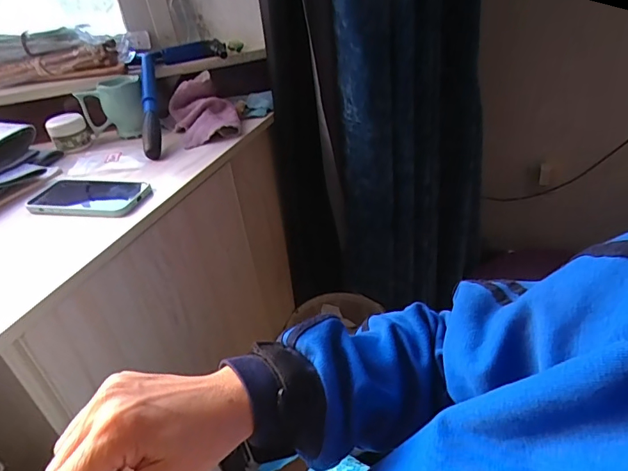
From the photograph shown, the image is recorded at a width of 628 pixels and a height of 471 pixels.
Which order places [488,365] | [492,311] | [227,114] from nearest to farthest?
[488,365]
[492,311]
[227,114]

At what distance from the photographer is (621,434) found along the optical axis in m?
0.209

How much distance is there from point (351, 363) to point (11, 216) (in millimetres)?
533

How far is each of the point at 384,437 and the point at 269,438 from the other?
0.310 ft

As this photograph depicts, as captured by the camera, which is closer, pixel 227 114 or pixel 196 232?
pixel 196 232

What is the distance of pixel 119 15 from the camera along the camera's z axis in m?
0.865

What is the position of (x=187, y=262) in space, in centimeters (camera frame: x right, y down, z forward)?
(-19.2, 4.0, 68.4)

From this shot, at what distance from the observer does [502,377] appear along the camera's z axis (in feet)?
0.978

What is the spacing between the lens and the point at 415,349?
0.361 meters

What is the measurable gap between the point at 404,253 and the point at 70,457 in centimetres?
84.8

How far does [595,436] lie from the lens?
0.216 metres

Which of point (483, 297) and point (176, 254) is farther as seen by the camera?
point (176, 254)

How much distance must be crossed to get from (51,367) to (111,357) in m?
0.079

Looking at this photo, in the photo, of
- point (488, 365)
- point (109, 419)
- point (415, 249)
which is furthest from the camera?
point (415, 249)

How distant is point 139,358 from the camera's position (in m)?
0.605

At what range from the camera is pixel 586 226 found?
129.4 cm

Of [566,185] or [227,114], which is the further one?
[566,185]

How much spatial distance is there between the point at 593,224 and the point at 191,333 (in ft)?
3.788

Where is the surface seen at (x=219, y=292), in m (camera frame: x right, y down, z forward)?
(-0.164, 0.099, 0.781)

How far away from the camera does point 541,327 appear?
278mm

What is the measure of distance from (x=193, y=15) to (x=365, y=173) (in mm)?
448

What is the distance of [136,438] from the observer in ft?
0.758

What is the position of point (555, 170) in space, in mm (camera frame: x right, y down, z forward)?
(646, -174, 1210)
